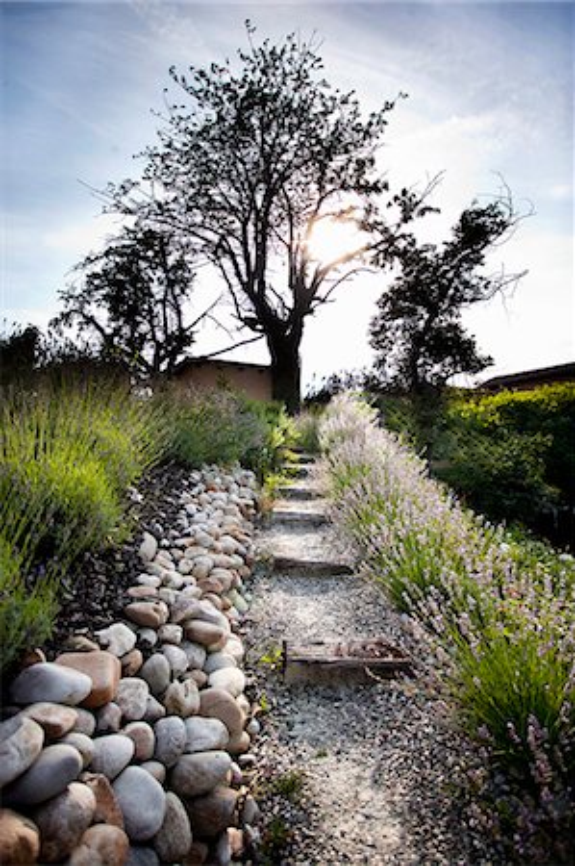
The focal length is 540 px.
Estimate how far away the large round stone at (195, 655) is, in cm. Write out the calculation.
Edge pixels: (189, 642), (200, 670)
Real span ≈ 13.2 cm
Span in the image = √((200 − 189)² + (670 − 642)²) = 30 px
Depth = focal length × real span / span in the image = 540 × 13.2 / 30 = 237.6 cm
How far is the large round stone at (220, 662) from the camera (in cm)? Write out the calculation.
Edge pixels: (204, 670), (235, 659)
Real span ≈ 15.1 cm
Span in the image = √((235 − 204)² + (670 − 659)²) = 33 px
Depth = focal length × real span / span in the image = 540 × 15.1 / 33 = 247.1 cm
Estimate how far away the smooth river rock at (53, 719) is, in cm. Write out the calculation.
Edge pixels: (23, 715), (78, 715)
Real span ≈ 16.3 cm
Span in the image = 78 − 23 = 55 px
Depth = focal length × real span / span in the image = 540 × 16.3 / 55 = 160.0 cm
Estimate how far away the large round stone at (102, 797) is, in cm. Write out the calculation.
Edge pixels: (84, 773), (122, 828)
Real span ≈ 19.6 cm
Span in the image = √((122 − 84)² + (828 − 773)²) = 67 px
Depth = focal length × real span / span in the image = 540 × 19.6 / 67 = 158.0 cm
